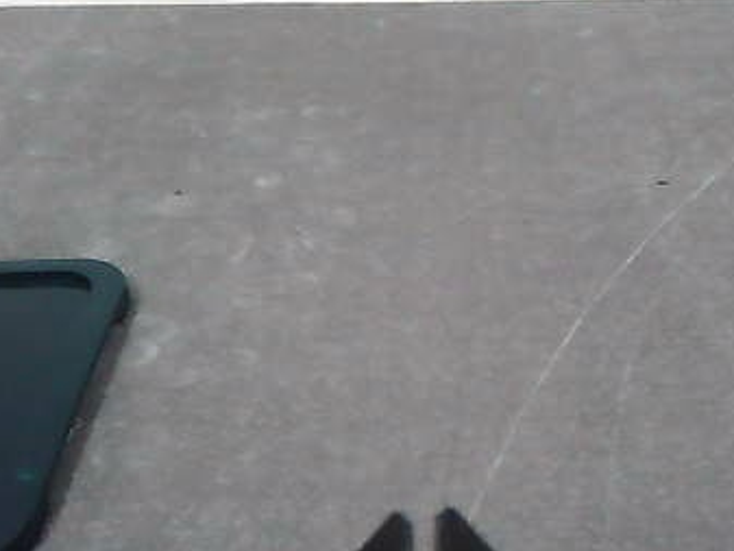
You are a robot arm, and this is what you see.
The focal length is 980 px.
Q1. For this photo, is the spot at (637, 515) or the spot at (595, 16) closer to the camera?
A1. The spot at (637, 515).

Q2. For this photo, is the spot at (528, 125) or the spot at (327, 288) closer to the camera?
A2. The spot at (327, 288).

Q3. For this photo, is the spot at (667, 147) or the spot at (27, 16) closer to the camera?
A3. The spot at (667, 147).

Q4. Depth estimate for the spot at (591, 136), please. (in cm) Roughly is fine.
A4. 49 cm.

Q5. Please estimate how far the spot at (528, 125) lies from the spot at (637, 515). (in cm) Roughly is fine.
A5. 27 cm.

